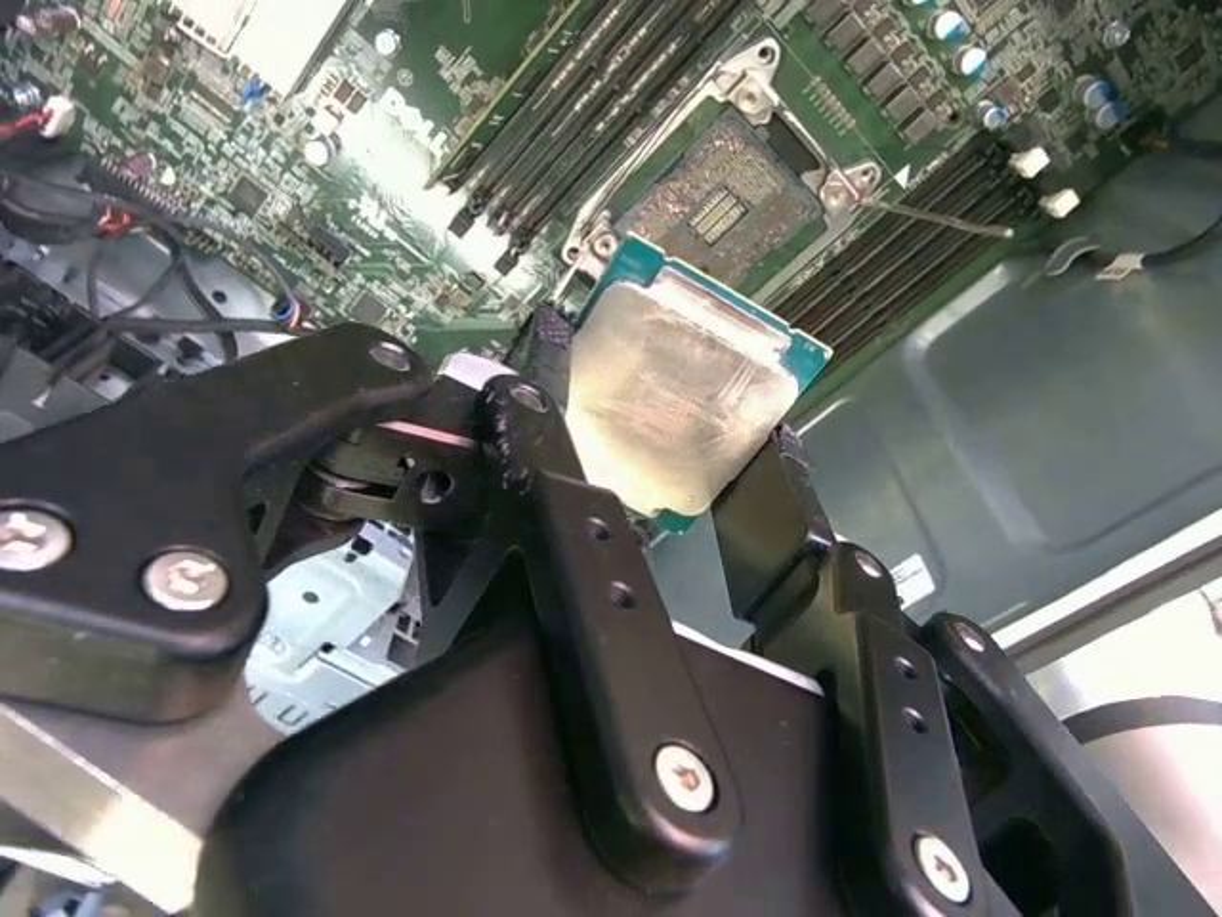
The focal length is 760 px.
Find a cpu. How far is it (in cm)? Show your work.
Pixel: (678, 392)
Edge pixels: (573, 334), (760, 446)
Size in the image = √((760 − 573)² + (446 − 334)²) = 218 px
Physical size ≈ 4.2 cm
Distance from the camera = focal length × physical size / size in the image = 760 × 4.2 / 218 = 14.6 cm
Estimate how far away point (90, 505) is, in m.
0.062
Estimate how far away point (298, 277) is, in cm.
29.5
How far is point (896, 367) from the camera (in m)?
0.300
